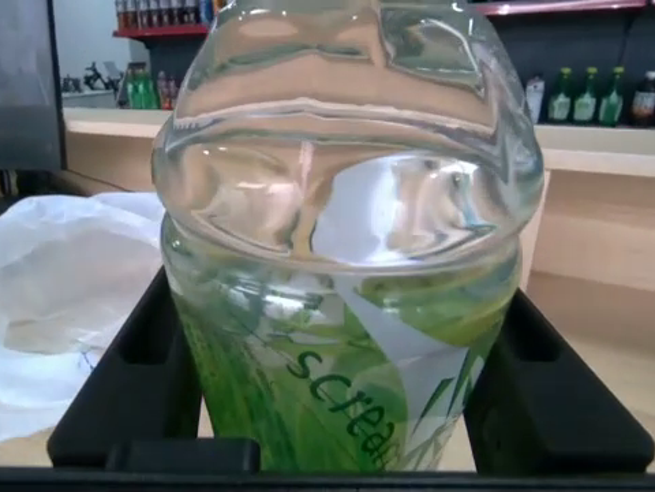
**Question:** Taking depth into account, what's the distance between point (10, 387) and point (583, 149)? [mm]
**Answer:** 561

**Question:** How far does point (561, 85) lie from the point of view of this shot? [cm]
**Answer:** 177.7

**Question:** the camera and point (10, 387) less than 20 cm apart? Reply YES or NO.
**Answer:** NO

